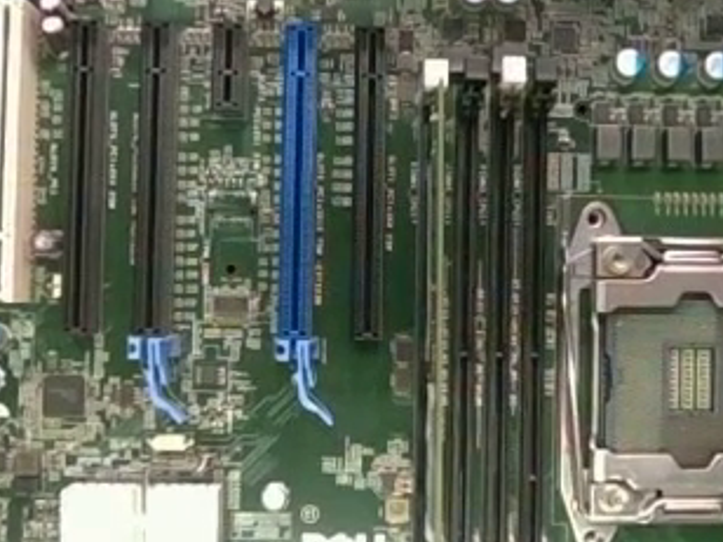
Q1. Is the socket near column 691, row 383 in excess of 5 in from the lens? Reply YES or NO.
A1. YES

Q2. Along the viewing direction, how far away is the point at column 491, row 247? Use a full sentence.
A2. Measured from the camera, the point at column 491, row 247 is 10.7 in away.

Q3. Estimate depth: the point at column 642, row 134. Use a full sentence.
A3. Judging by eye, the point at column 642, row 134 is 10.6 in from the camera.

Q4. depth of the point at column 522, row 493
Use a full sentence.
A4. The depth of the point at column 522, row 493 is 10.6 in.

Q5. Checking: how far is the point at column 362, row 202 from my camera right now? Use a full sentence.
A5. The depth of the point at column 362, row 202 is 10.7 in.

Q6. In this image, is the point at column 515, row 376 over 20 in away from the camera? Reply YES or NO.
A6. NO

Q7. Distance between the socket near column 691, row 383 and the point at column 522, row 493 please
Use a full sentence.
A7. The socket near column 691, row 383 and the point at column 522, row 493 are 2.3 in apart.

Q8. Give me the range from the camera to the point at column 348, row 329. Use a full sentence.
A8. The camera is separated from the point at column 348, row 329 by 10.7 in.

